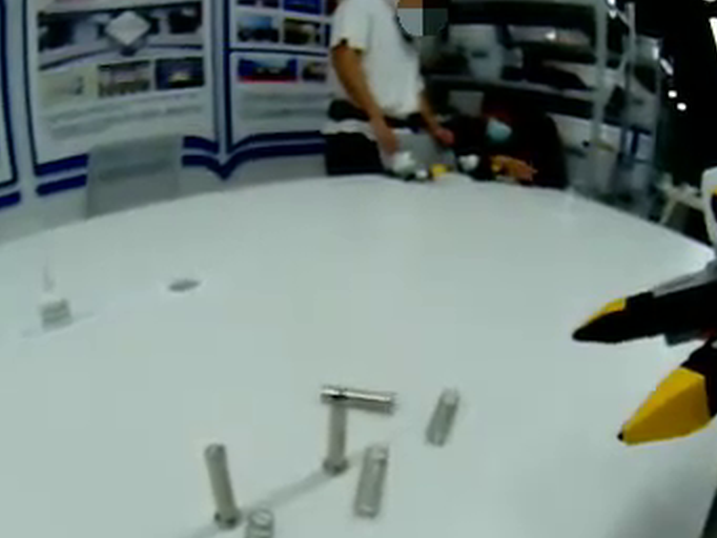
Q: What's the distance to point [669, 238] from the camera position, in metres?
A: 1.238 metres
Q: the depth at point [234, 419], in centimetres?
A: 31.4 centimetres
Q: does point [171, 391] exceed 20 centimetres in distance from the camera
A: yes
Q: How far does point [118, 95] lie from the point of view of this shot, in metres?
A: 1.838 metres
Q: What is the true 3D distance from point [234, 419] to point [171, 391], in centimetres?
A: 7.0 centimetres
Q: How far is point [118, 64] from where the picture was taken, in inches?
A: 70.3 inches
